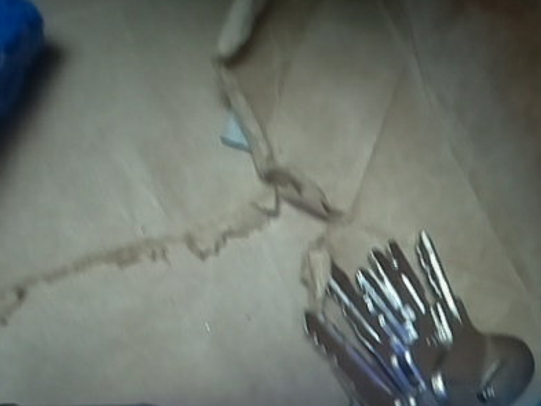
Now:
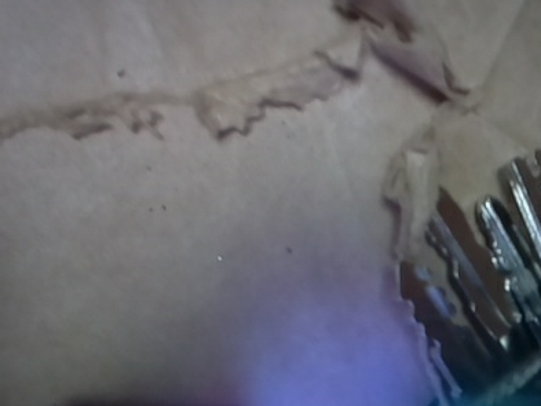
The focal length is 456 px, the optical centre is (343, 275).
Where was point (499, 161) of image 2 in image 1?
[369, 249]
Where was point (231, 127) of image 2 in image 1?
[208, 250]
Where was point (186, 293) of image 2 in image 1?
[189, 350]
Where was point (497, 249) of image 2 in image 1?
[370, 301]
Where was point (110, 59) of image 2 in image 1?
[136, 222]
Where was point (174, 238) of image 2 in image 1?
[179, 318]
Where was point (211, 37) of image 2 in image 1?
[191, 203]
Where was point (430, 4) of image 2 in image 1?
[314, 167]
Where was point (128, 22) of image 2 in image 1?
[144, 201]
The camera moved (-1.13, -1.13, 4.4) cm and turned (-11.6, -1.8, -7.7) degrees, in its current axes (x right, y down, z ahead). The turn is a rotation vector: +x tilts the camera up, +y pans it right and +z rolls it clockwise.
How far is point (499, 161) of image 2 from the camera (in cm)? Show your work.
Match in image 1: (369, 249)
Lens distortion: small
Corrected for the turn = (369, 249) rotated by (11.6, 1.8, 7.7) degrees = (394, 159)
Parallax in x = 394 - 499 = -105 px
Pixels from centre = 394 - 343 = 51 px
Depth = (focal length · move right - pixels from centre · move ahead) / parallax = (456 · (-1.13) - 51 · 4.4) / (-105) = (-515.28 - 224.4) / (-105) = -739.68 / (-105) = 7.0 cm
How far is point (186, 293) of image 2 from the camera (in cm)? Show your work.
Match in image 1: (189, 350)
Lens distortion: small
Corrected for the turn = (189, 350) rotated by (11.6, 1.8, 7.7) degrees = (204, 237)
Parallax in y = 237 - 293 = -56 px
Pixels from centre = 237 - 275 = -38 px
Depth = (focal length · move down - pixels from centre · move ahead) / parallax = (456 · (-1.13) - (-38) · 4.4) / (-56) = (-515.28 - (-167.2)) / (-56) = -348.08 / (-56) = 6.2 cm
